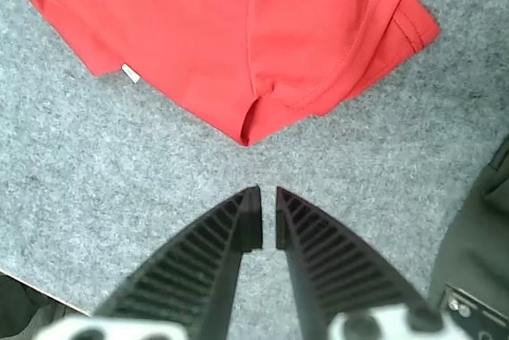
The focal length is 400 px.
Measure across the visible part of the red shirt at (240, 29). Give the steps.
Physical size ≈ 24.0 cm
Edges: (56, 29), (439, 29)
Size in the image = 439 - 56 = 383 px
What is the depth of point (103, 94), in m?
0.28
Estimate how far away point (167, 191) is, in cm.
27.6
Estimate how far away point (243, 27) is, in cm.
21.7
